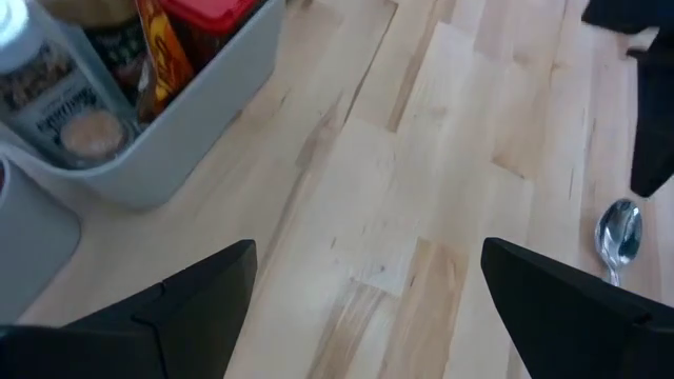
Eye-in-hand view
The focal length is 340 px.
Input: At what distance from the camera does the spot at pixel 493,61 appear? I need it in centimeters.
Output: 34.9 cm
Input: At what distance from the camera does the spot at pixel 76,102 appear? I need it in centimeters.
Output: 18.8 cm
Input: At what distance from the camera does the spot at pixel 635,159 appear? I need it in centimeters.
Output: 18.9 cm
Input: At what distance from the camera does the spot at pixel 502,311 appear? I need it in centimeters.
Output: 9.6 cm
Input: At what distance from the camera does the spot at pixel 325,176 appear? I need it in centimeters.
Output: 26.9 cm
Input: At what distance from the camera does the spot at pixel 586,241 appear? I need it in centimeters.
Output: 28.7 cm
